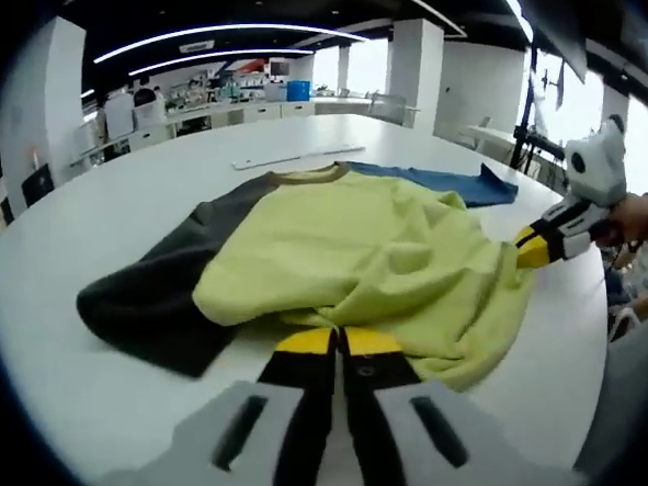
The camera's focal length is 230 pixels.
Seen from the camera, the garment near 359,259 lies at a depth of 7 in.
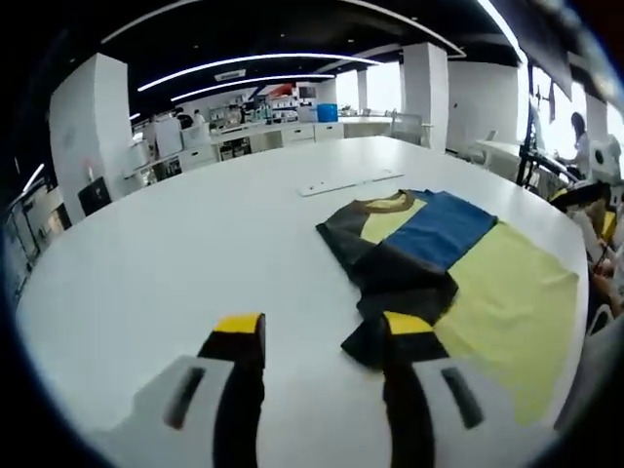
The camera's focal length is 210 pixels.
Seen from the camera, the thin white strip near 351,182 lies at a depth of 19 in.
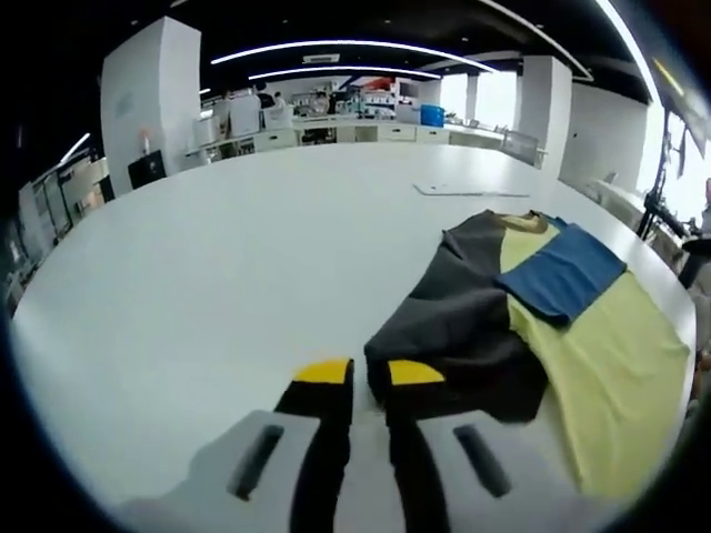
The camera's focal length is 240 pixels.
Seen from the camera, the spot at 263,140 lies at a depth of 71 in.
